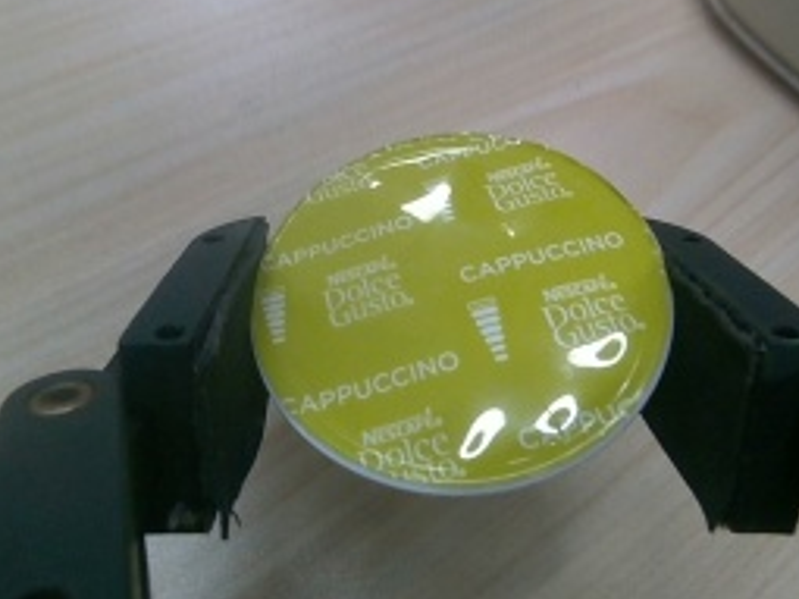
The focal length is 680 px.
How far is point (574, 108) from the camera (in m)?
0.174
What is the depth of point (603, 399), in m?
0.073
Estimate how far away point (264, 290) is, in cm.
8.5
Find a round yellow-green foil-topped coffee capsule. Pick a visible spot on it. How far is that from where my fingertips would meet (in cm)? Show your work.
Where the fingertips would meet: pixel (434, 271), depth ≈ 11.4 cm
Round yellow-green foil-topped coffee capsule: pixel (462, 315), depth ≈ 7.8 cm
Ahead = object depth - fingertip depth = 7.8 - 11.4 = -3.6 cm
Right of the fingertips ≈ 0.0 cm
Down from the fingertips ≈ 0.3 cm
Straight-line distance = sqrt(ahead^2 + right^2 + down^2) = sqrt((-3.6)^2 + 0.0^2 + 0.3^2) = 3.6 cm
